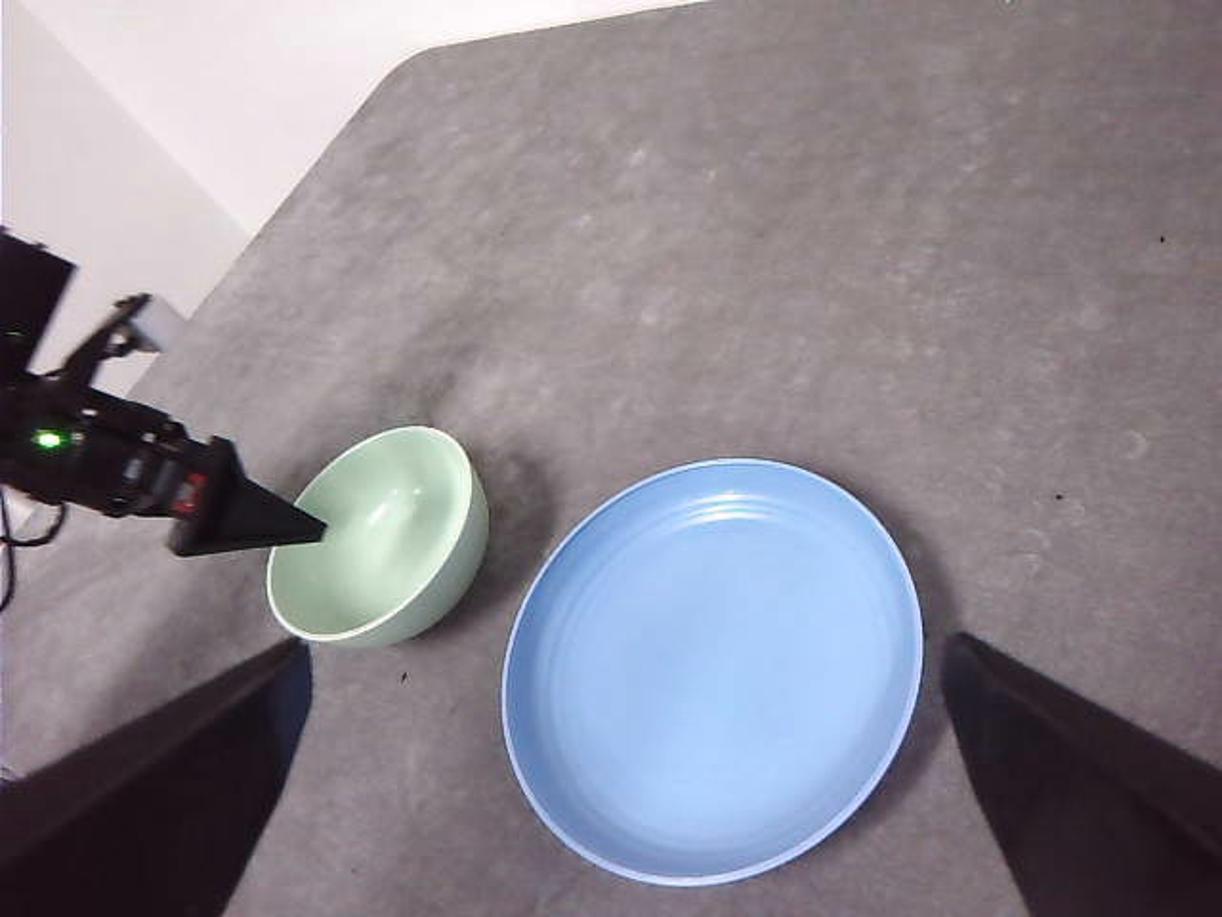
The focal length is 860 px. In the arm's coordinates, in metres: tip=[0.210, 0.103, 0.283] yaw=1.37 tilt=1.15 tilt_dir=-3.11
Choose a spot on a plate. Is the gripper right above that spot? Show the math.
Plate: at (711, 682)
Going straight down, the gripper lands: below the image
Offset right in the image: about -0.078 m
Offset up in the image: about 0.127 m
Image right, in the arm's axes = (cos(yaw), sin(yaw)) = (cos(1.37), sin(1.37)) = (0.199, 0.980)
Image up, in the arm's axes = (-sin(yaw), cos(yaw)) = (-0.980, 0.199)
Move = offset right * image right + offset up * image up = -0.078 * (0.199, 0.980) + 0.127 * (-0.980, 0.199) = (-0.140, -0.051) m
Goal = tip + move = (0.210, 0.103) + (-0.140, -0.051) = (0.070, 0.052) m
Distance to move = sqrt((-0.140)^2 + (-0.051)^2) = 0.149 m
Lined up (within 0.02 m)? 0.149 >= 0.02, so no
